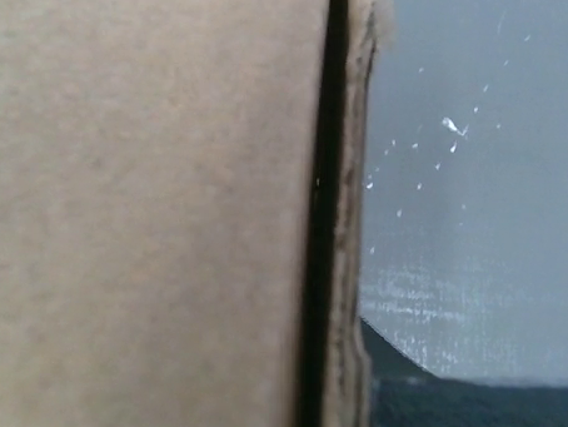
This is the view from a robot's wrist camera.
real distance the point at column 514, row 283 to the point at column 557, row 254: 2.5 cm.
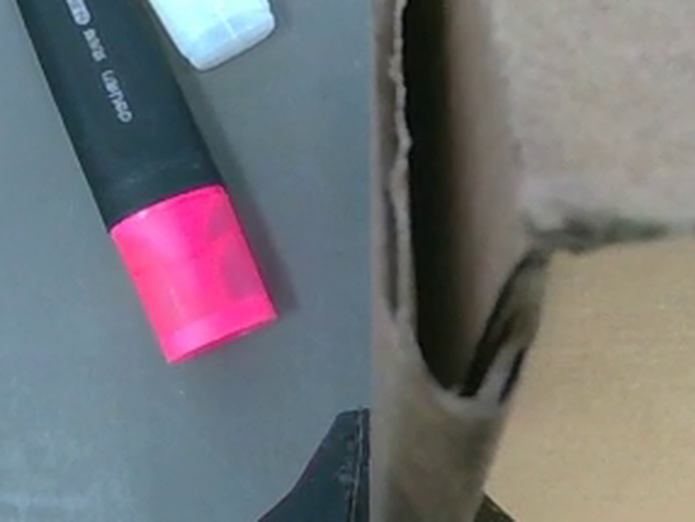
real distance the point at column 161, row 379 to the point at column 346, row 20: 9.6 cm.
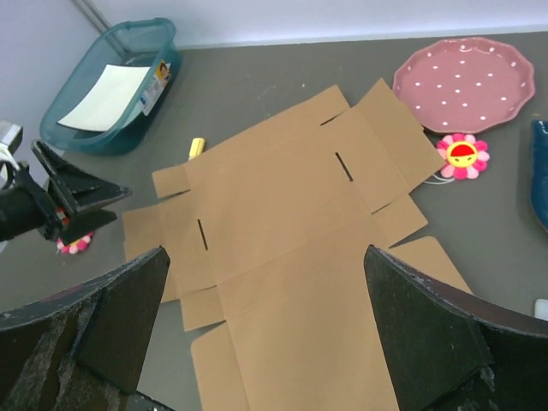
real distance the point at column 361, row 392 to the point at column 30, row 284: 63.6 cm.
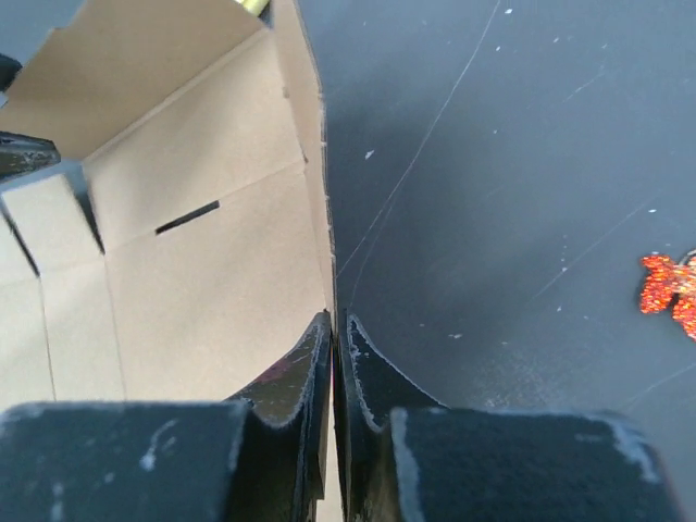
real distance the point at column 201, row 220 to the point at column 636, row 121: 23.3 cm.
